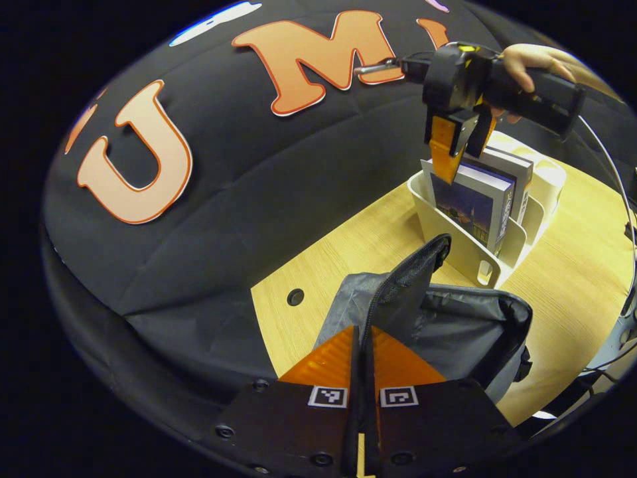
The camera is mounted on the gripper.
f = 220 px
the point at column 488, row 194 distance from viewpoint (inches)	8.5
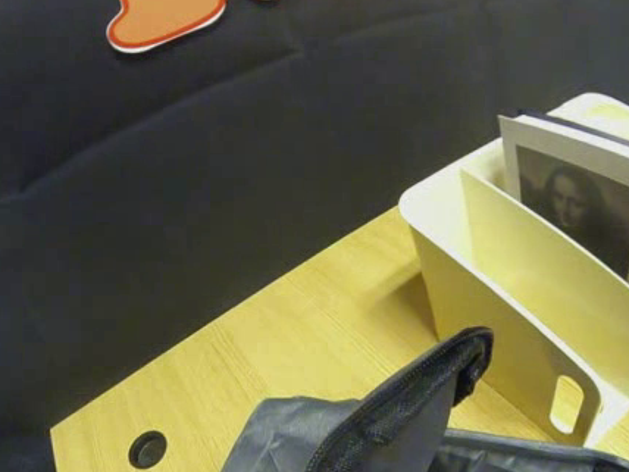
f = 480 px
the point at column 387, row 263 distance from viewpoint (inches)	24.8
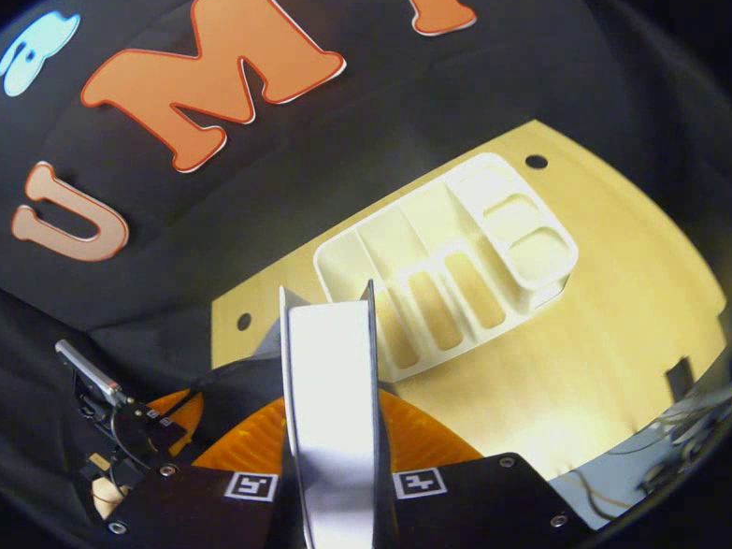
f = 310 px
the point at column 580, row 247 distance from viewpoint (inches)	17.9
